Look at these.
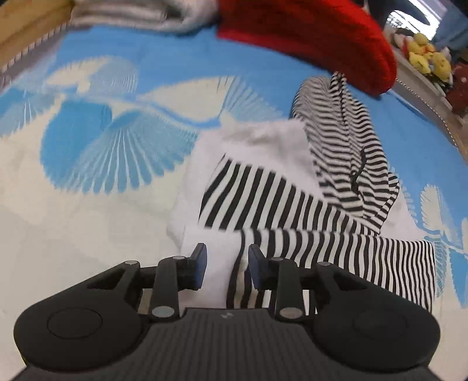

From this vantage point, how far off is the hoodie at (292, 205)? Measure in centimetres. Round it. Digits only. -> 26
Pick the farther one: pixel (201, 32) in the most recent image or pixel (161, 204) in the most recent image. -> pixel (201, 32) in the most recent image
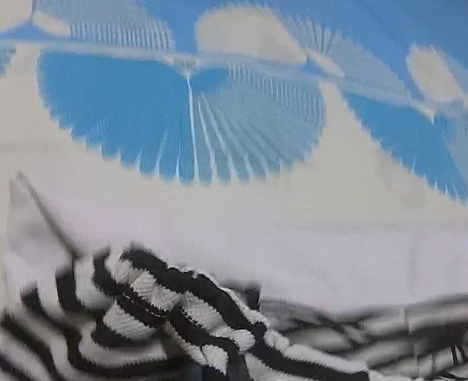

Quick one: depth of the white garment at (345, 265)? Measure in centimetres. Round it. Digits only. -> 29
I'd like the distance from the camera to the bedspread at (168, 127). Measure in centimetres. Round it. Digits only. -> 33
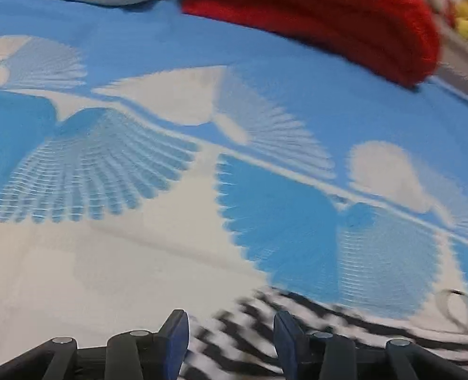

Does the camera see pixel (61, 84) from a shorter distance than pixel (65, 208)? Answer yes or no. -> no
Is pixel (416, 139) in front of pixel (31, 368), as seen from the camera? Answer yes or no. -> no
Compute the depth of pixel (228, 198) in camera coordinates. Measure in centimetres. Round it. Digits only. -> 30
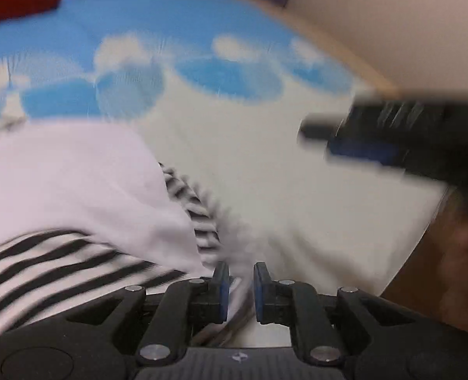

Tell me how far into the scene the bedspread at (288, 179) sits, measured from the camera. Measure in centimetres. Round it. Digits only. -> 39
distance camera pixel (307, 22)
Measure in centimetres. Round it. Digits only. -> 131
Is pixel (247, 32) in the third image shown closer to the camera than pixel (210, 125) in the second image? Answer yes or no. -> no
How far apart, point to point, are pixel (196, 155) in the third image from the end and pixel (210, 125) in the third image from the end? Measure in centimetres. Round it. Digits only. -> 4
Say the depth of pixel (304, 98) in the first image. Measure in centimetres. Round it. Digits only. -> 37
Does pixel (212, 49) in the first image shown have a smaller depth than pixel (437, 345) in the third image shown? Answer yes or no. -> no
